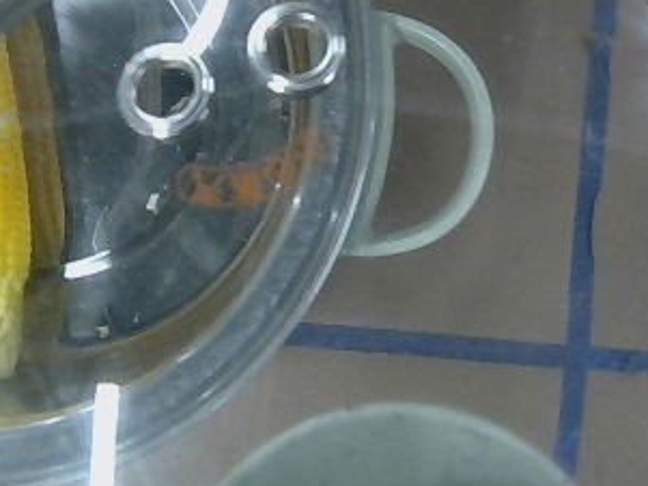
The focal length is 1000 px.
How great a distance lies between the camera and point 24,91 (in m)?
0.32

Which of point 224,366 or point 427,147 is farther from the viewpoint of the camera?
point 427,147

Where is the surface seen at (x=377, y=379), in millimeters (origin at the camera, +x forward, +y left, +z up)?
(418, -22, -57)

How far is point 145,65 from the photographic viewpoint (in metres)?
0.32

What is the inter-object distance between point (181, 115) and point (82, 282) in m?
0.06

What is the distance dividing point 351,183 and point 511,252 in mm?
153

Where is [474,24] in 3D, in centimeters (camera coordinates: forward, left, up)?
(40.9, -6.2, 9.0)

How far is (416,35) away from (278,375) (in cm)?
17.9

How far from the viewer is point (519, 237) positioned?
1.361ft

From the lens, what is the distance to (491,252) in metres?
0.41

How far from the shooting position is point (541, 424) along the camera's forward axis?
420 mm

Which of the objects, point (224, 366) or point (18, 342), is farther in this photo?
point (18, 342)

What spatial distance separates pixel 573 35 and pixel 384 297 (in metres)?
0.13

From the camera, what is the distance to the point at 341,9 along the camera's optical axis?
0.885ft

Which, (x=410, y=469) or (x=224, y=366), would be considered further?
(x=224, y=366)

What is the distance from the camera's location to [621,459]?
0.42 metres

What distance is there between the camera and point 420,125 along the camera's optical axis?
0.41 meters

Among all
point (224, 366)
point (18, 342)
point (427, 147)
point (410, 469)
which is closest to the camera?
point (410, 469)

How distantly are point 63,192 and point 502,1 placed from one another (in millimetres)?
194

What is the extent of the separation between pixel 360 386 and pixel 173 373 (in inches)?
5.55

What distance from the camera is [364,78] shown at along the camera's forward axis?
272mm

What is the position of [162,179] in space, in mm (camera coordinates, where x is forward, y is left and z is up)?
(320, 52, 20)

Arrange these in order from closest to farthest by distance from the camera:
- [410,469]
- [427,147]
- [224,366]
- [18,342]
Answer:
[410,469] < [224,366] < [18,342] < [427,147]
